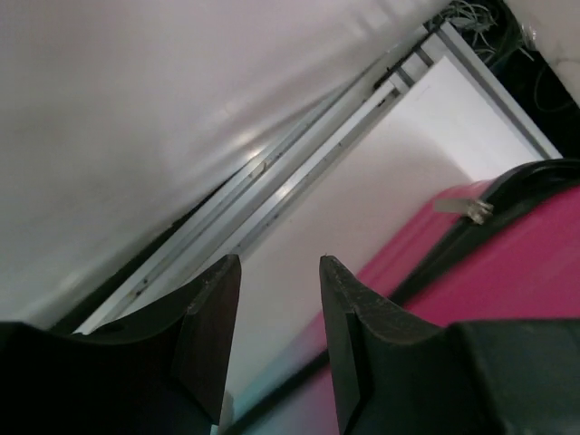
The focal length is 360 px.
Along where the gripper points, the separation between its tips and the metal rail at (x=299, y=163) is 15.9 centimeters.
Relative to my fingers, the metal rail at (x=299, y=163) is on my right.
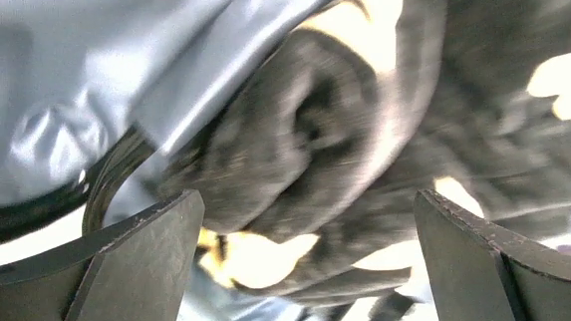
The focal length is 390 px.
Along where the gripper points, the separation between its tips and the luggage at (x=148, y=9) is 14.6 centimeters.
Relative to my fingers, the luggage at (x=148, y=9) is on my left.
